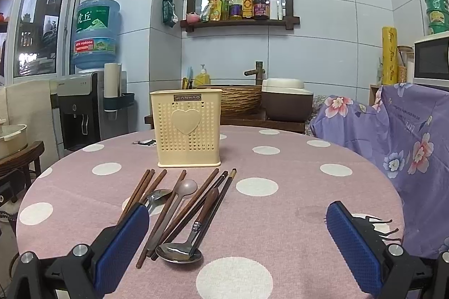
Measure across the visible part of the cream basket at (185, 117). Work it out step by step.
Real size ≈ 13.0 cm
Edges: (154, 129), (219, 127)
Size in pixels = sqrt((219 - 154)^2 + (129 - 127)^2) = 65 px
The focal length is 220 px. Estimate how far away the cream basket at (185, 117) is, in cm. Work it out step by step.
Depth = focal length * real size / size in pixels = 220 * 13.0 / 65 = 44.0 cm
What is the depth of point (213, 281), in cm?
17.7
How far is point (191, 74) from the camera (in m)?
1.44
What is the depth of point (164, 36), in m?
1.17
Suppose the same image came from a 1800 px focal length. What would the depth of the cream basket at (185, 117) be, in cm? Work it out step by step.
Depth = focal length * real size / size in pixels = 1800 * 13.0 / 65 = 360.0 cm
